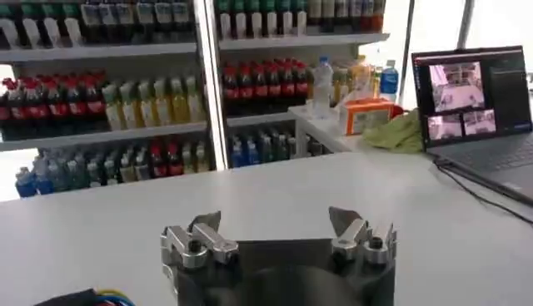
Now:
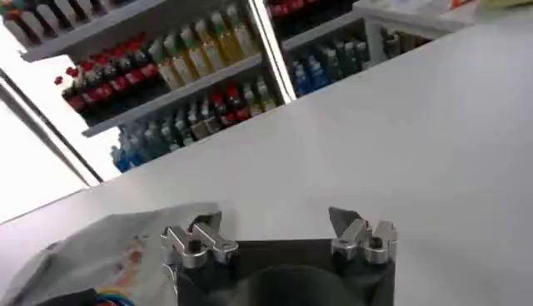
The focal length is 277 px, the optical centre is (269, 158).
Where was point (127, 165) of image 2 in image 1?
[32, 191]
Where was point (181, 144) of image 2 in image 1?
[104, 183]
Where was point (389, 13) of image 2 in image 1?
[309, 124]
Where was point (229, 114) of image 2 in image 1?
[162, 166]
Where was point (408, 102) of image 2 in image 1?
[290, 194]
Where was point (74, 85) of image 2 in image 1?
[6, 96]
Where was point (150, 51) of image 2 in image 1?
[103, 90]
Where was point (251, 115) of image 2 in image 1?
[183, 173]
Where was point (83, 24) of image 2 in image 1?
[43, 48]
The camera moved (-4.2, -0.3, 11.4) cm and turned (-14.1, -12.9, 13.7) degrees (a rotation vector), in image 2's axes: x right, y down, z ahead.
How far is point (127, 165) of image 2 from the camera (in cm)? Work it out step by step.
In image 1: (32, 191)
Lens distortion: small
Corrected for the turn = (32, 191) rotated by (14.1, 12.9, -13.7) degrees = (131, 163)
Shift in x = 131 - 127 = 4 px, too small to triangulate
Estimated depth ≈ 136.5 cm
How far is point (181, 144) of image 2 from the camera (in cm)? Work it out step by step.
In image 1: (104, 183)
Lens distortion: small
Corrected for the turn = (104, 183) rotated by (14.1, 12.9, -13.7) degrees = (182, 143)
Shift in x = 182 - 181 = 1 px, too small to triangulate
Estimated depth ≈ 135.1 cm
